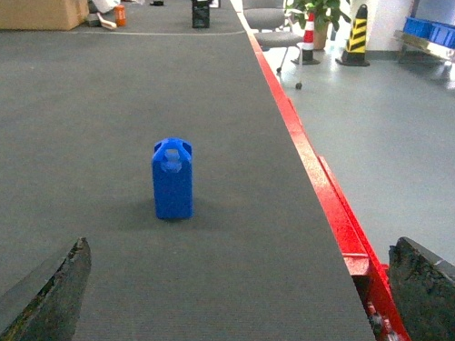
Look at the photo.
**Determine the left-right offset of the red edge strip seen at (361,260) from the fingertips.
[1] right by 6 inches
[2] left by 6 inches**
[1] right by 6 inches

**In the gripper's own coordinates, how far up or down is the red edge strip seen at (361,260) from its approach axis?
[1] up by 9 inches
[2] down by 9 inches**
[2] down by 9 inches

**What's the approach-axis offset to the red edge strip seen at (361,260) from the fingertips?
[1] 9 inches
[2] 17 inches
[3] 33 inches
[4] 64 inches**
[1] 9 inches

